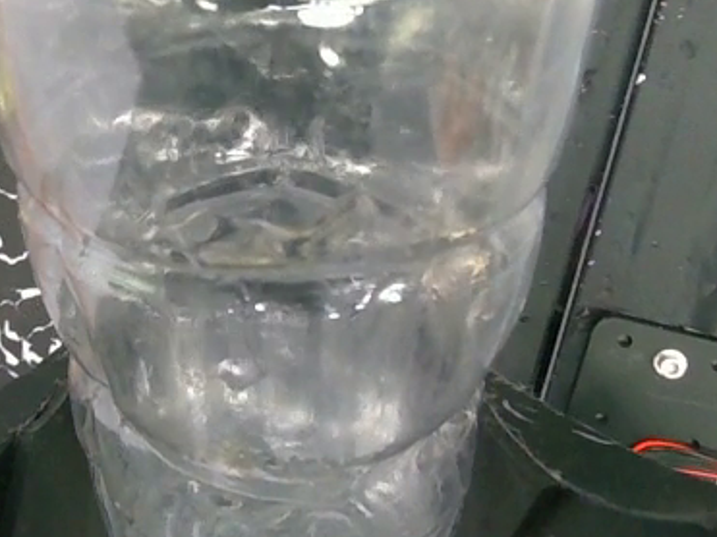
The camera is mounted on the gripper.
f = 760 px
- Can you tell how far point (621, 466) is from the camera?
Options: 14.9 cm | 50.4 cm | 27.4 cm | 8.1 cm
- 8.1 cm
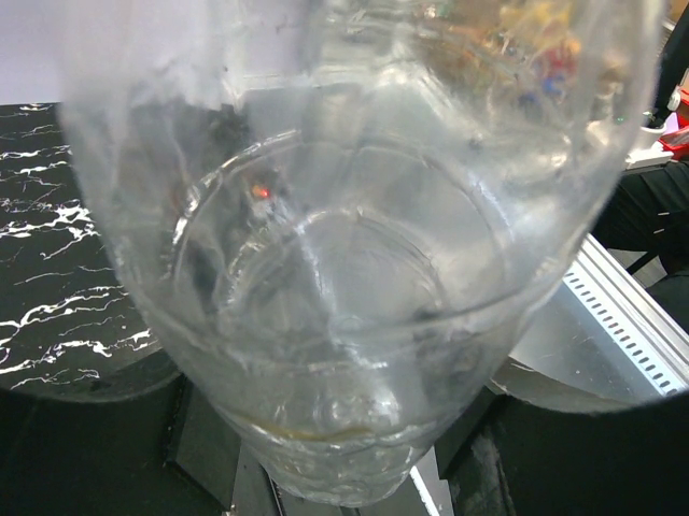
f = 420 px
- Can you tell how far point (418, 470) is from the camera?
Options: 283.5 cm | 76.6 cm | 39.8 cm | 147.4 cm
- 39.8 cm
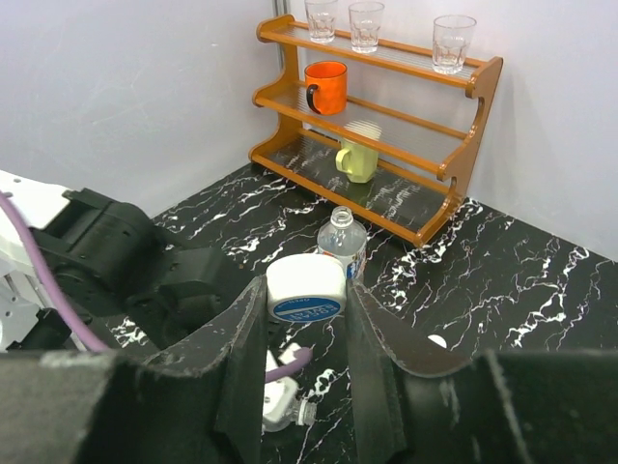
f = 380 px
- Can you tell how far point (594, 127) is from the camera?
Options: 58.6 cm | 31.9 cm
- 58.6 cm
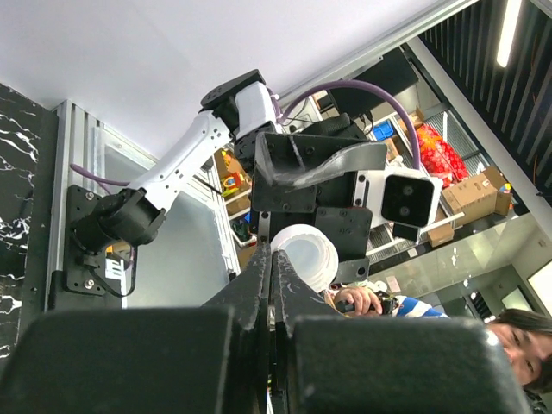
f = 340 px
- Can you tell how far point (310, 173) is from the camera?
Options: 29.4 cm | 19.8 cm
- 19.8 cm
